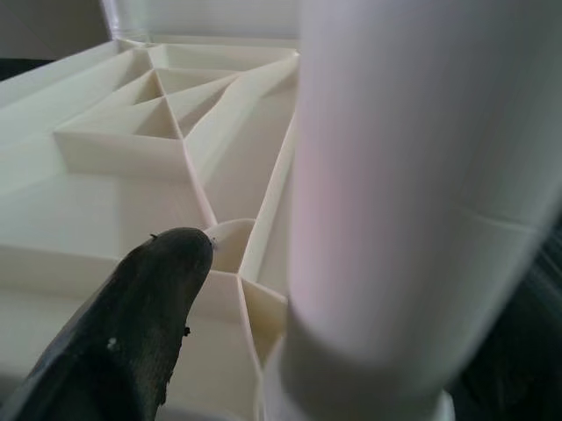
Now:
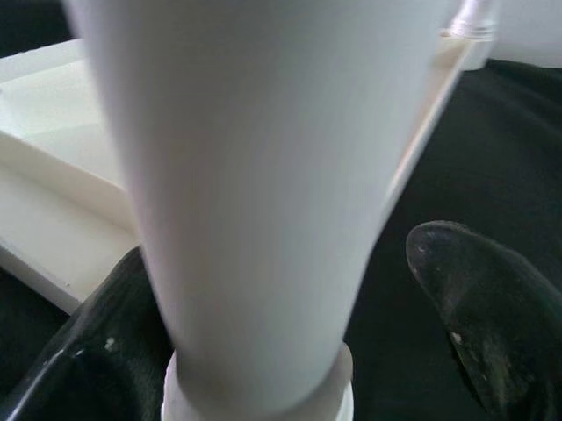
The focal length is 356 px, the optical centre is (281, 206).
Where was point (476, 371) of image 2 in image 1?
on the gripper
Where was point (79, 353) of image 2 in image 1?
on the gripper
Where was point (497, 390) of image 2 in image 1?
on the gripper
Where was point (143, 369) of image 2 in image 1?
on the gripper
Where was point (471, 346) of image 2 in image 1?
on the gripper
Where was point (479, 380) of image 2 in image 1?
on the gripper
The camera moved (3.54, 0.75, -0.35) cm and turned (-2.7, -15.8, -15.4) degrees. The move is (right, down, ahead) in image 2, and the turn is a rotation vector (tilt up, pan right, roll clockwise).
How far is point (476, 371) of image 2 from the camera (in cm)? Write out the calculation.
In image 1: it moves with the camera, so can't triangulate
Depth by eye ~ 7.2 cm
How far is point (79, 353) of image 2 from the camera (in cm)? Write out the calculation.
In image 1: it moves with the camera, so can't triangulate
Depth by eye ~ 5.4 cm
